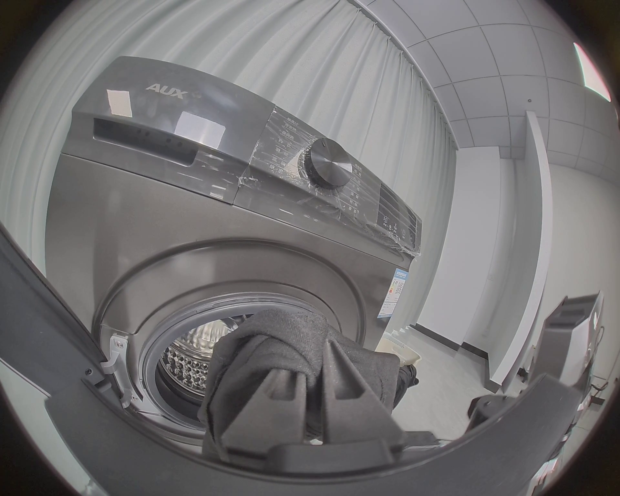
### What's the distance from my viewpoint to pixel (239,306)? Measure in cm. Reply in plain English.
Pixel (239,306) is at a depth of 17.6 centimetres.

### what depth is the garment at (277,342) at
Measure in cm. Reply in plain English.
From the lens, the garment at (277,342) is about 7.0 centimetres away.

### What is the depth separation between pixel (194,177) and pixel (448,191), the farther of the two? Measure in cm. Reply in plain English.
Relative to pixel (194,177), pixel (448,191) is further back by 157.1 centimetres.

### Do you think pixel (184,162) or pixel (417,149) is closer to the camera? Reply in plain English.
Measured from the camera, the closer of pixel (184,162) and pixel (417,149) is pixel (184,162).

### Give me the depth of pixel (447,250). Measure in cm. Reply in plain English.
Pixel (447,250) appears at a camera distance of 184.3 centimetres.

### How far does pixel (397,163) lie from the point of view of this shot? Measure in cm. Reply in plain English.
Along the camera's viewing axis, pixel (397,163) is 108.1 centimetres out.

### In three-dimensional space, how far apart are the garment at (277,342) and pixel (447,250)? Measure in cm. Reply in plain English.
Measured point to point, the garment at (277,342) and pixel (447,250) are 256.6 centimetres apart.

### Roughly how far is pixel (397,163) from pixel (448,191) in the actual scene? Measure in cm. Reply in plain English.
A string stretched from pixel (397,163) to pixel (448,191) would measure 127.1 centimetres.

